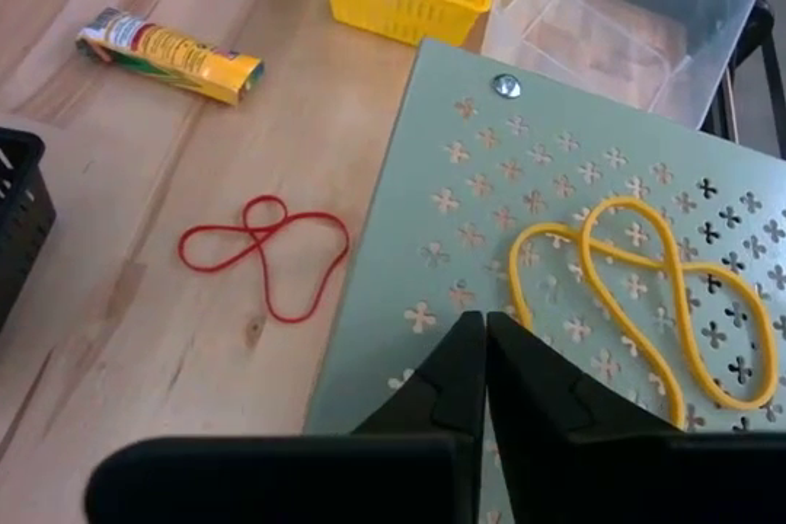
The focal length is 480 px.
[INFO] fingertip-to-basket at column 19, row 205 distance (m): 0.21
